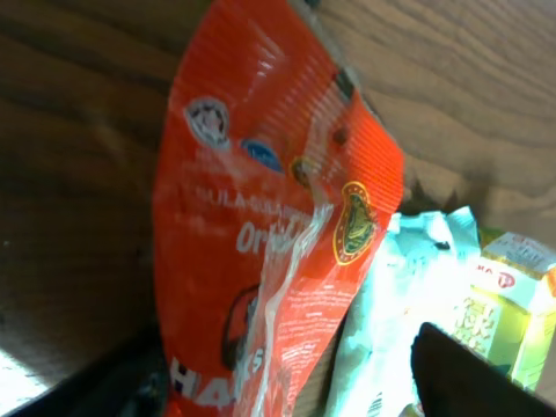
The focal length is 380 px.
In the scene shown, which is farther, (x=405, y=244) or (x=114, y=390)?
(x=405, y=244)

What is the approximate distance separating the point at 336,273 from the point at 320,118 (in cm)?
4.8

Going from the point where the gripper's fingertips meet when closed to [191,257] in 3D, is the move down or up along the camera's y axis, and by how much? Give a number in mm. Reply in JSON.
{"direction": "up", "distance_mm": 25}

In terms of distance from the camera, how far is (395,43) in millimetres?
153

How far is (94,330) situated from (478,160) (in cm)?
21.2

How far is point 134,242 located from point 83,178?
0.080 ft

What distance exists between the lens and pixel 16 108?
0.09 metres

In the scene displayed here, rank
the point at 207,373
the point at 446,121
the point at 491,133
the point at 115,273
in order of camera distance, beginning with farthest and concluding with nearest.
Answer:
the point at 491,133, the point at 446,121, the point at 115,273, the point at 207,373

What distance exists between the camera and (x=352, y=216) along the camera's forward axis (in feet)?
0.38

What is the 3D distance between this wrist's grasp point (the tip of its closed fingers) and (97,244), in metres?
0.06

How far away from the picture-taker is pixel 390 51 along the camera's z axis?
0.15 meters

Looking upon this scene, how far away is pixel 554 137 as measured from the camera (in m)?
0.27

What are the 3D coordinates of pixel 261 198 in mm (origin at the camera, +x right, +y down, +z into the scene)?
(-3, -2, 77)

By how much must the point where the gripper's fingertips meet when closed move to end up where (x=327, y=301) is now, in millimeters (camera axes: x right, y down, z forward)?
(14, -5, 23)

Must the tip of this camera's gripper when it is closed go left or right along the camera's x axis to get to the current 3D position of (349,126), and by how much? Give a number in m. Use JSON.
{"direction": "right", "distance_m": 0.019}

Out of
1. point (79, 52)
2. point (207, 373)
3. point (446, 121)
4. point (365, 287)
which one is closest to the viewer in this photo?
point (207, 373)

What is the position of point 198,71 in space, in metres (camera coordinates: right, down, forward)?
(-0.016, -0.027, 0.075)

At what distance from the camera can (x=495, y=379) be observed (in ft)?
0.21

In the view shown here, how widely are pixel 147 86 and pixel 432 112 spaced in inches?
5.29

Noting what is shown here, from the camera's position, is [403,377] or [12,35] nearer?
[12,35]

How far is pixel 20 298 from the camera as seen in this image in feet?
0.34

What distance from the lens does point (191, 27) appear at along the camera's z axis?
0.351ft

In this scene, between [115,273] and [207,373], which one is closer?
[207,373]

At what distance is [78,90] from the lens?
0.10 m

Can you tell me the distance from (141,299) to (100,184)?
41mm

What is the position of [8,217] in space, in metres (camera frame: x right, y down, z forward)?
(-0.068, 0.002, 0.097)

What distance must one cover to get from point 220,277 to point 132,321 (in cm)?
7.1
